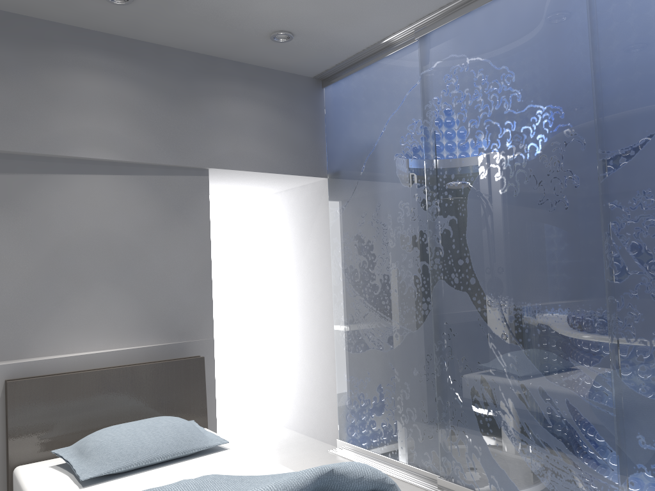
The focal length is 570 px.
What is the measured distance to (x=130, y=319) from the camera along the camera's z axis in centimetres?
335

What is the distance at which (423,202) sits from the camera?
342 cm

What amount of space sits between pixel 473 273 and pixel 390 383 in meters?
1.02

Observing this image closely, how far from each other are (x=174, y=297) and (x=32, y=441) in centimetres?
109

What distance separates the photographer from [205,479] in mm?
2252

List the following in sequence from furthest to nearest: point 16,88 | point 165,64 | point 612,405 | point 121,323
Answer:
point 165,64
point 121,323
point 16,88
point 612,405

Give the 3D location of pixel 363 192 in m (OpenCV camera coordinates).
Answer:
(0.24, -0.36, 3.89)

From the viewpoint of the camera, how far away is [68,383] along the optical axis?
2.94 meters

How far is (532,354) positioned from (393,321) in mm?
1043

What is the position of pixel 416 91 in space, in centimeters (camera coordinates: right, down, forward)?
(54, -94, 346)

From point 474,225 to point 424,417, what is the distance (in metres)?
1.22

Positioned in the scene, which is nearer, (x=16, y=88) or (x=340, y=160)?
(x=16, y=88)

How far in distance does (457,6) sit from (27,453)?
324cm

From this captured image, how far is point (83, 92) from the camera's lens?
127 inches

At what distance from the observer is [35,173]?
3.11 m

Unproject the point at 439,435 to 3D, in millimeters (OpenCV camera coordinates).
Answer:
(652, 1104, 3292)

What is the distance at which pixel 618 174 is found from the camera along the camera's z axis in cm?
241

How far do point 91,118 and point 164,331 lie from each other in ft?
4.33

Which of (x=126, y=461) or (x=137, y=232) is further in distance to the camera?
(x=137, y=232)

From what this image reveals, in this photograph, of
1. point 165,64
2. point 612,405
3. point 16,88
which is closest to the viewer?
point 612,405

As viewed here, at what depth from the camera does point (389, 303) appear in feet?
12.1

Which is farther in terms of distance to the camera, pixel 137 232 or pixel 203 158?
pixel 203 158

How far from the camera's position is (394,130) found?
3624 millimetres
